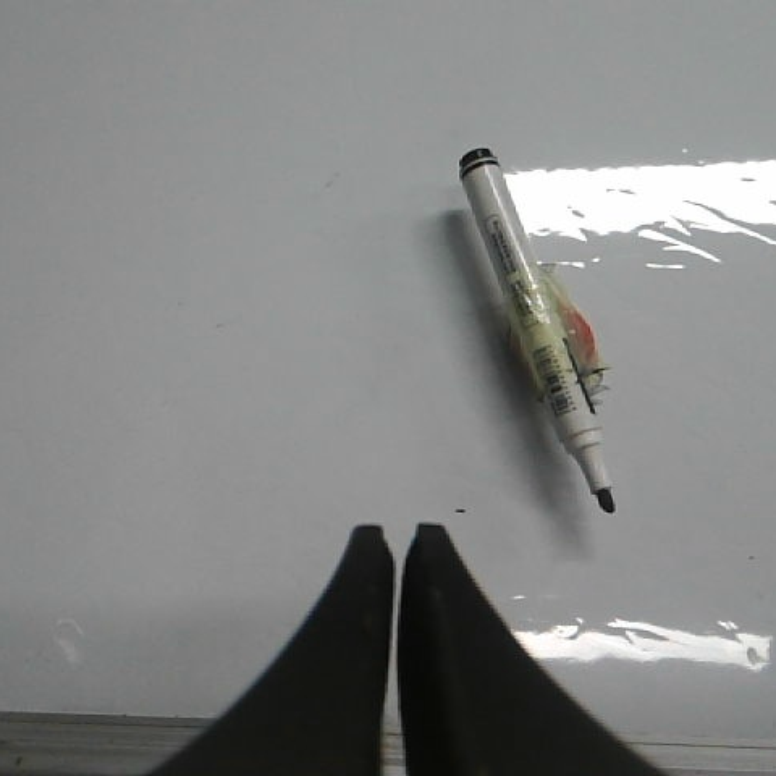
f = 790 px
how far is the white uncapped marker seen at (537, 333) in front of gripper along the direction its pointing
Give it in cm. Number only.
15.5
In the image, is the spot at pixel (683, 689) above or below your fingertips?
below
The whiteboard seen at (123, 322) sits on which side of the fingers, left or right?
left
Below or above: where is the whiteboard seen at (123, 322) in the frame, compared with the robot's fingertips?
above
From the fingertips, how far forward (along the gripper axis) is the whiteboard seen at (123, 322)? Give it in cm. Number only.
18.4
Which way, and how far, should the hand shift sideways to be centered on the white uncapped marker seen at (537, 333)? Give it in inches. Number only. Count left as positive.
-1.9
